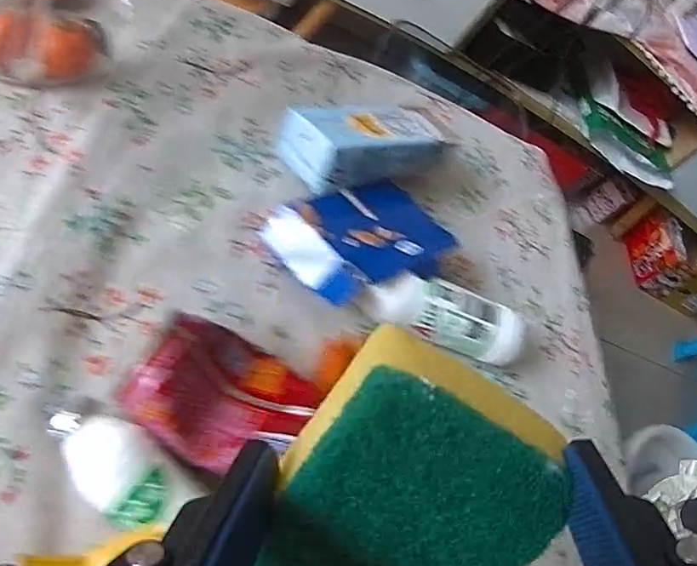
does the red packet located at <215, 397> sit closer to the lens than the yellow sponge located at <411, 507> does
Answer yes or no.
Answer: no
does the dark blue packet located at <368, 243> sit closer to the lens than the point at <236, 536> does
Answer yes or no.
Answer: no
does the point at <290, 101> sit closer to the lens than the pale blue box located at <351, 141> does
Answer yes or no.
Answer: no
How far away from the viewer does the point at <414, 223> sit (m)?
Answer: 0.319 m
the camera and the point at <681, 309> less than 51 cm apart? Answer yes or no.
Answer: no
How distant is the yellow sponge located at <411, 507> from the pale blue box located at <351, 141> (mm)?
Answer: 242 mm
